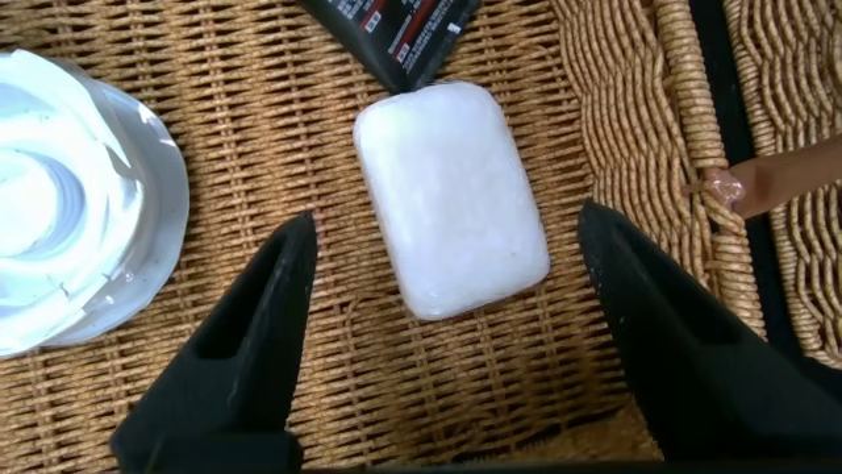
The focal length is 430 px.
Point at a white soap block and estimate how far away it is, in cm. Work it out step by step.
Pixel: (442, 169)
Edges: (418, 91), (485, 303)
Span in the image = sqrt((485 - 418)^2 + (303 - 91)^2) = 222 px
True span: about 8.3 cm
Depth = focal length * true span / span in the image = 430 * 8.3 / 222 = 16.1 cm
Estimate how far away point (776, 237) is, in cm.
20.2
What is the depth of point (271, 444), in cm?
6.0
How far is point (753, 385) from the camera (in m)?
0.066
